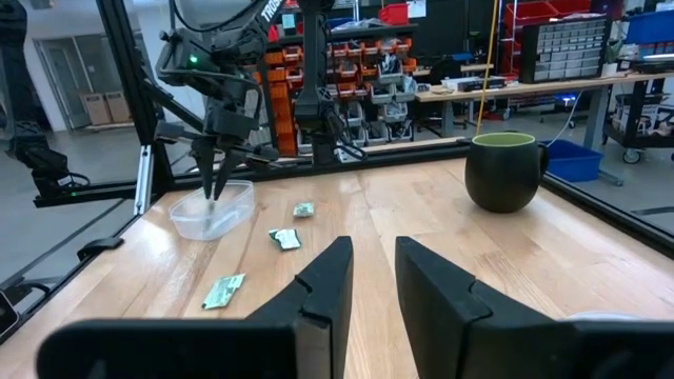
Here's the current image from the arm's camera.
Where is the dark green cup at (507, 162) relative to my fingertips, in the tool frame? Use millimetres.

219 right; 70 down; 353 forward

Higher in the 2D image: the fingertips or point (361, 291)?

the fingertips

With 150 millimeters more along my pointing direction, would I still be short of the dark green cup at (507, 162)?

yep

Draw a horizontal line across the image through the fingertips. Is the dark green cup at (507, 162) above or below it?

above

